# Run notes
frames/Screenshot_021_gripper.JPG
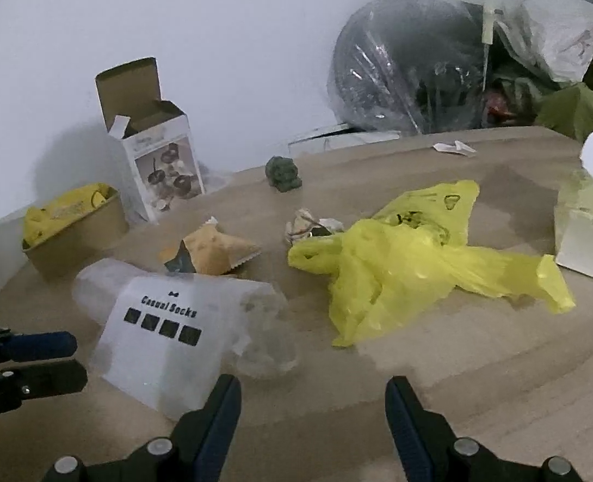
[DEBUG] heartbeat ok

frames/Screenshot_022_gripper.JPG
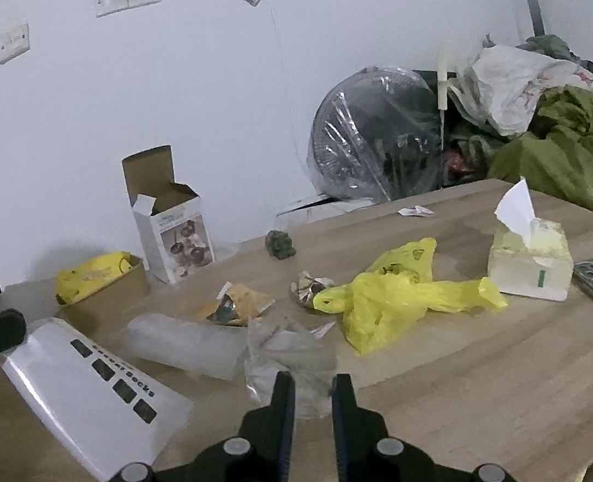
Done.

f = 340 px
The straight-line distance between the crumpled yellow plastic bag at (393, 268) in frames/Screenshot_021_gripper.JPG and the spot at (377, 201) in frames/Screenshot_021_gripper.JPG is 176 mm.
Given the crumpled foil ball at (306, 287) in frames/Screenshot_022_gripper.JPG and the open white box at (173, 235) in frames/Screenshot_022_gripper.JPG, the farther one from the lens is the open white box.
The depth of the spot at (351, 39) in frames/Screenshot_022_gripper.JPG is 853 mm.
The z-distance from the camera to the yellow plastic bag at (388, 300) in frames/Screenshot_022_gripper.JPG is 278 mm.
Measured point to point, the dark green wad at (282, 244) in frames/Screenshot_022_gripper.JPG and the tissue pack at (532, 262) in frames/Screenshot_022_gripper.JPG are 355 mm apart.
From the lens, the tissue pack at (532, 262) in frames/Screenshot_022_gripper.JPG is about 270 mm away.
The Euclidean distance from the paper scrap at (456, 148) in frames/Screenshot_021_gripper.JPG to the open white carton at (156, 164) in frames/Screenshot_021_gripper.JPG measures 416 mm.
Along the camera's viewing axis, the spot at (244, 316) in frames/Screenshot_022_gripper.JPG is 348 mm out.
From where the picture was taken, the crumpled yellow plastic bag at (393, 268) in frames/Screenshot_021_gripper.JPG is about 178 mm away.
